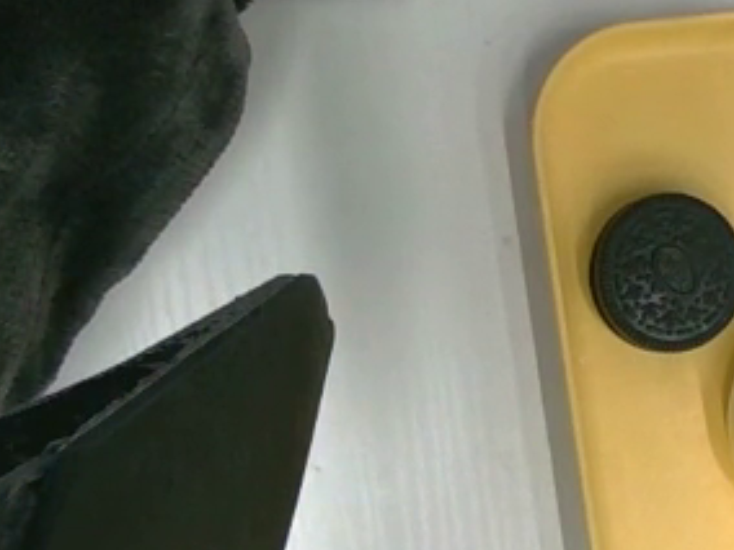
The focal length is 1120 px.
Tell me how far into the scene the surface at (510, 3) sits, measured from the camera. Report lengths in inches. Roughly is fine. 13
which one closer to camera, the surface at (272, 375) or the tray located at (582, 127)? surface at (272, 375)
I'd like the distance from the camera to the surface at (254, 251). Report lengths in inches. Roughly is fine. 13
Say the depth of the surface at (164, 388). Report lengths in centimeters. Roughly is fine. 11
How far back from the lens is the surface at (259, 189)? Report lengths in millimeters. 327
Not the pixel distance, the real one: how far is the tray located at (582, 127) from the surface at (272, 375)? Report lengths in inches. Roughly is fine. 8
